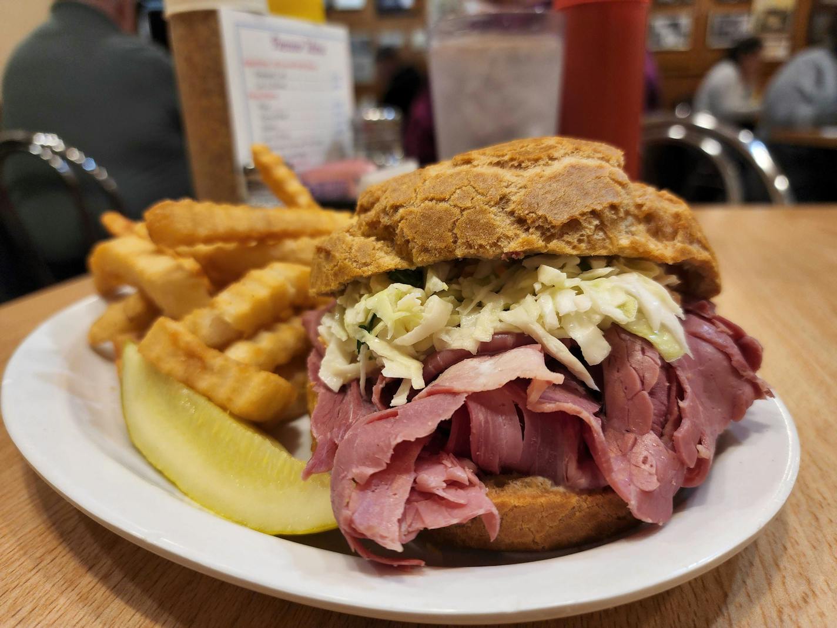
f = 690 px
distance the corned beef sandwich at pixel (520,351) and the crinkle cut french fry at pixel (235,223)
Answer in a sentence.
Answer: The distance separating the corned beef sandwich at pixel (520,351) and the crinkle cut french fry at pixel (235,223) is roughly 13.0cm.
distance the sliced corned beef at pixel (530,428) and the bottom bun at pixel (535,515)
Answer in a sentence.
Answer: The distance separating the sliced corned beef at pixel (530,428) and the bottom bun at pixel (535,515) is roughly 2.3cm.
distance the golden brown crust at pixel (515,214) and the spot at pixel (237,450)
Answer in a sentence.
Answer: The distance separating the golden brown crust at pixel (515,214) and the spot at pixel (237,450) is roughly 11.3cm.
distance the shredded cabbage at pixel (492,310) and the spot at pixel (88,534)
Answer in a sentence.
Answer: The distance separating the shredded cabbage at pixel (492,310) and the spot at pixel (88,534) is roughly 13.5cm.
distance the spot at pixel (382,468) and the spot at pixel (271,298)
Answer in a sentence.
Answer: The distance separating the spot at pixel (382,468) and the spot at pixel (271,298) is roughly 10.5cm.
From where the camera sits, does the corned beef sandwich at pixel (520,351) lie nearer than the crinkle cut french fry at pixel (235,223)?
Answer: Yes.
